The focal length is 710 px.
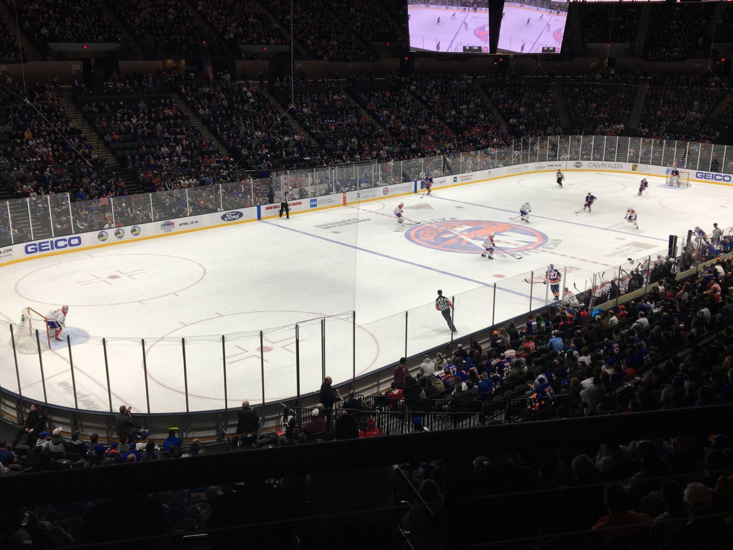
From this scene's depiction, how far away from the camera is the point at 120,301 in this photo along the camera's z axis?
22.1 m

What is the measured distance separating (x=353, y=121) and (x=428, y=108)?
7.98 meters

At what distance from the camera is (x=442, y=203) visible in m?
38.1

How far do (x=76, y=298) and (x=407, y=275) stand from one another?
34.8ft

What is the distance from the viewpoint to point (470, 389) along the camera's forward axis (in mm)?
12909

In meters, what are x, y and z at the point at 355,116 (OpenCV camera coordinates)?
(-0.73, -10.48, 47.07)

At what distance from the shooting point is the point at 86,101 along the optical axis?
3653 centimetres

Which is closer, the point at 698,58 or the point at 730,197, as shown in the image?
the point at 730,197

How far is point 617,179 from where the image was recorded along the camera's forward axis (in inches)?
1779

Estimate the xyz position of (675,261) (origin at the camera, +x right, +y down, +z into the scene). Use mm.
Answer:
(9684, -424, 22063)

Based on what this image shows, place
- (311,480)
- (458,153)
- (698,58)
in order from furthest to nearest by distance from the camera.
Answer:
(698,58), (458,153), (311,480)

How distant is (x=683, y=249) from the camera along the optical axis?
78.2 feet

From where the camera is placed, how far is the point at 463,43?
31.8 meters

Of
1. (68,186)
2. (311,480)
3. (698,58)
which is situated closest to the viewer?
(311,480)

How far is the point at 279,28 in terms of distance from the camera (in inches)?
1919

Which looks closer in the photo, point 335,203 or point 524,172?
point 335,203

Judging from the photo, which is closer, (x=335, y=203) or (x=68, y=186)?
(x=68, y=186)

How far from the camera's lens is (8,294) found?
22.7 metres

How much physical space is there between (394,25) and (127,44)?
22.7 metres

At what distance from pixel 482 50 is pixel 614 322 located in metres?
19.4

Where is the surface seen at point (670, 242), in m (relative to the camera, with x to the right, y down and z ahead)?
(10.26, -1.08, 23.74)

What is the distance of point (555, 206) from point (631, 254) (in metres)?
9.67

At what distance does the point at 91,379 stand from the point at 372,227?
61.4 ft
